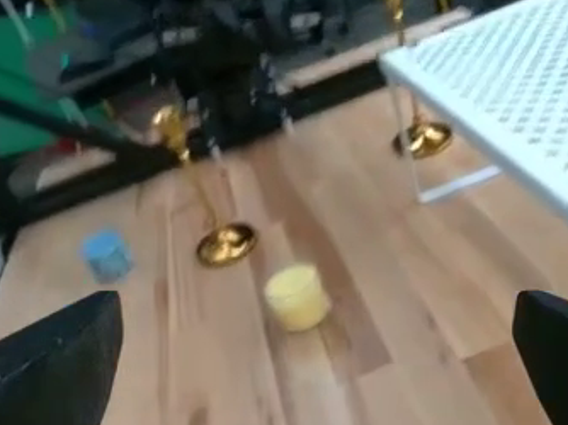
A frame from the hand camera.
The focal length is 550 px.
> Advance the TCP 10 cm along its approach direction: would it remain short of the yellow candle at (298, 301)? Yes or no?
Yes.
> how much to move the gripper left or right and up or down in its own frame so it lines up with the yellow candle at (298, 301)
Right: 0.8 cm and down: 16.1 cm.
